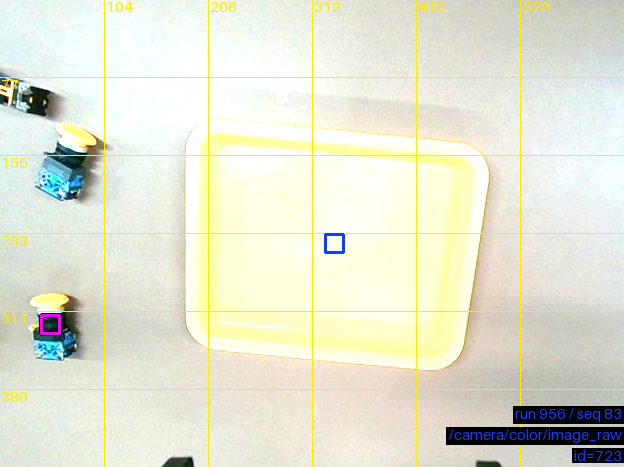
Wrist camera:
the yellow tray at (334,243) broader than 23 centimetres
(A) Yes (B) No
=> A
